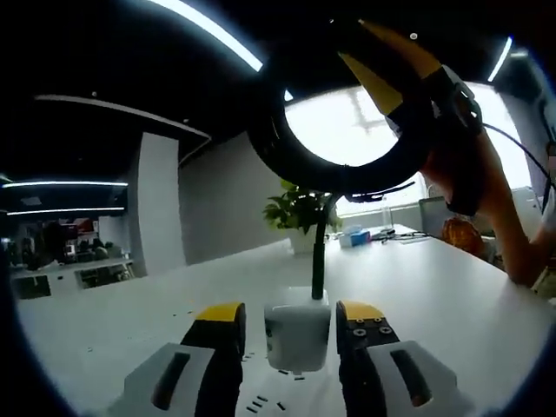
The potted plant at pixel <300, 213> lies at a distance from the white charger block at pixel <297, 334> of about 69 cm.
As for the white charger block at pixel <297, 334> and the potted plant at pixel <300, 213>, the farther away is the potted plant.
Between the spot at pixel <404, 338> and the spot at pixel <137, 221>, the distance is 274 cm.
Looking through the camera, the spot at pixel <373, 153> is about 195 cm away.
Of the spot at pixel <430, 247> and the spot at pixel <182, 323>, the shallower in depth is the spot at pixel <182, 323>.
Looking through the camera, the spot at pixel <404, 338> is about 14 cm away.
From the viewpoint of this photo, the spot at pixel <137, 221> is 187 cm away.
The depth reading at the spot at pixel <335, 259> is 63 cm.
